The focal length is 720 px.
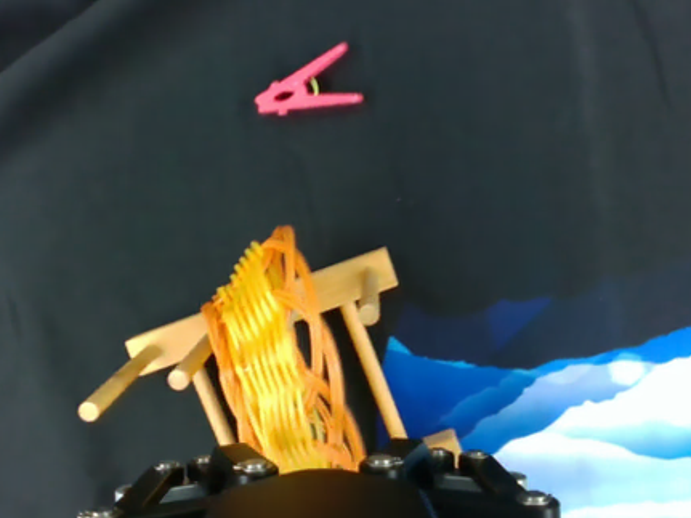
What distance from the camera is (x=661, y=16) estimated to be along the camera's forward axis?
0.379m

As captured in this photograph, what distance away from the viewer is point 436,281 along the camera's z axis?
405 millimetres

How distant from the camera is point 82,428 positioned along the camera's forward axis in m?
0.429

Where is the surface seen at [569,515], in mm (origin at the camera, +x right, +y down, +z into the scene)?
(129, 147, 420)

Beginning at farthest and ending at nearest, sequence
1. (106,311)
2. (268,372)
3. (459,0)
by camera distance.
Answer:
(106,311), (459,0), (268,372)

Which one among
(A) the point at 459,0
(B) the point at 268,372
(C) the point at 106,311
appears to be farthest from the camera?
(C) the point at 106,311

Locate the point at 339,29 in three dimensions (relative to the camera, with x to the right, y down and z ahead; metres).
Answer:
(-0.003, -0.122, 0.388)

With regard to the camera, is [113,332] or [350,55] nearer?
[350,55]

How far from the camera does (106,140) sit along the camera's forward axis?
1.320 feet

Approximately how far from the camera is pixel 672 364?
40.5cm

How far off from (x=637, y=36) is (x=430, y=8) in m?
0.107

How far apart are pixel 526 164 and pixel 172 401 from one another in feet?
0.796

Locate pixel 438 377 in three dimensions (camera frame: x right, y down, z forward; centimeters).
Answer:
(5.3, 6.8, 41.3)

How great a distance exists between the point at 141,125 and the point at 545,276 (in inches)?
9.38

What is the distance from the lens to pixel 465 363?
411 mm

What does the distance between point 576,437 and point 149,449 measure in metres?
0.248

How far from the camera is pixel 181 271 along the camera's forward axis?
41.2 centimetres

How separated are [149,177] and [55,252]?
7.2 cm

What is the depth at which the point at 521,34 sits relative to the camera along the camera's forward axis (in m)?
0.384

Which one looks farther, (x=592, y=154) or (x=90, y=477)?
(x=90, y=477)

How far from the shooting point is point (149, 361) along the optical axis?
389 mm

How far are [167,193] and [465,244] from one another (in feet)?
0.555

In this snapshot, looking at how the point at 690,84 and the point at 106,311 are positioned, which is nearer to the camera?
the point at 690,84
